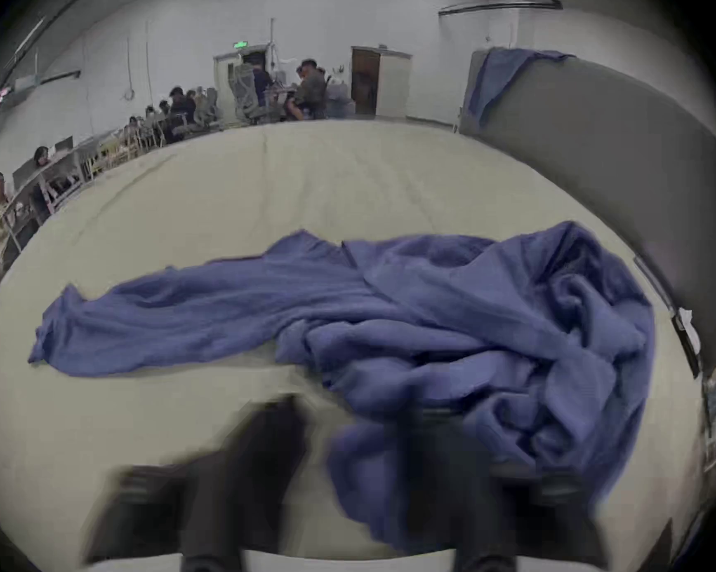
Can you tell if point (333,88) is more than 780 cm away from the camera? (yes/no)
No.

point (256,109) or point (352,248) nearer to camera
Answer in a sentence.
The nearer to the camera, of point (256,109) and point (352,248), is point (352,248).

Looking at this photo, is point (309,273) or point (167,155) farther from where the picture was taken? Answer in a sentence.
As for point (309,273) and point (167,155), the farther away is point (167,155).

How far does point (186,395) lie from the point of view of this shot? Answer in a sentence.
Point (186,395) lies at roughly 9.9 cm from the camera.

Roughly how far is point (186,395) from point (309,273) in the actual scene? Answer in a sentence.
The estimated distance from point (309,273) to point (186,395) is 11.0 cm.

need distance point (167,155) to point (333,88)
Answer in a sentence.
A string stretched from point (167,155) to point (333,88) would measure 605.0 cm.

distance from point (256,109) to point (352,248)? Answer in a sentence.
Point (256,109) and point (352,248) are 373.9 cm apart.

Estimate the distance between the camera and point (184,239). Answer in a sentence.
The depth of point (184,239) is 19.4 cm.

